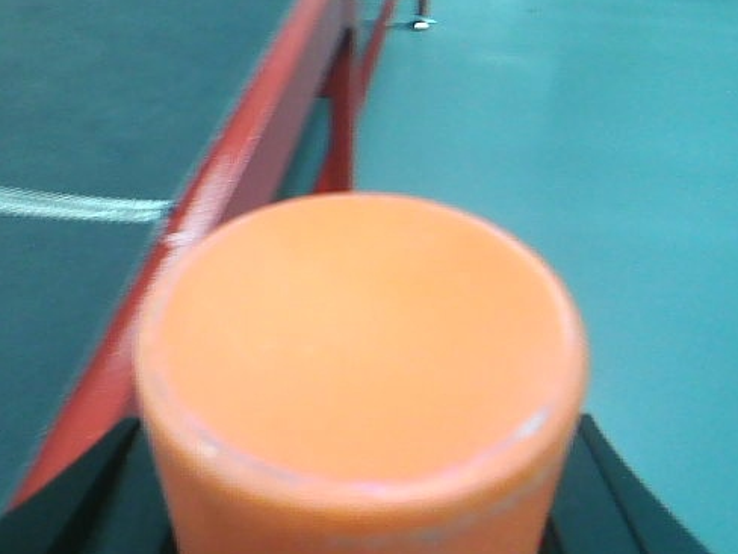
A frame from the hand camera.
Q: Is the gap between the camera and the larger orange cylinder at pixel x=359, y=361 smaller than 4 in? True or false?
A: True
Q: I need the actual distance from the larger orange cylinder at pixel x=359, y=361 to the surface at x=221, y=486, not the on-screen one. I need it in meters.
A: 0.019 m
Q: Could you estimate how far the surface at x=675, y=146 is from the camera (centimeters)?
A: 205.4 cm
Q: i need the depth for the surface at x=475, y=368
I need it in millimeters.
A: 79 mm
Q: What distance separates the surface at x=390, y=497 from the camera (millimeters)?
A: 68 mm
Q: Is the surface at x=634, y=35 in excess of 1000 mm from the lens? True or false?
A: True
